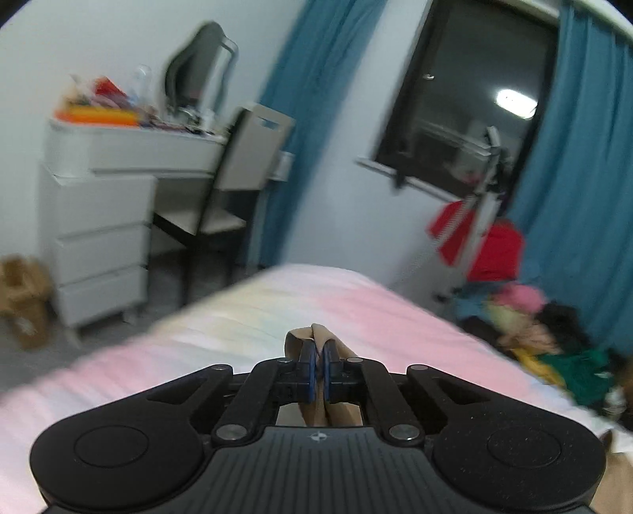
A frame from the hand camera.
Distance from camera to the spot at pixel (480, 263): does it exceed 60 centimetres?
Yes
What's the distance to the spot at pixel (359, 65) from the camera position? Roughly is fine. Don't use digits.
One hundred thirty-five centimetres
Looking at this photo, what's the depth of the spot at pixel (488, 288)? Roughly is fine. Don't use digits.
One hundred thirteen centimetres
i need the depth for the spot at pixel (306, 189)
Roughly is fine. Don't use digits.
One hundred sixty-four centimetres
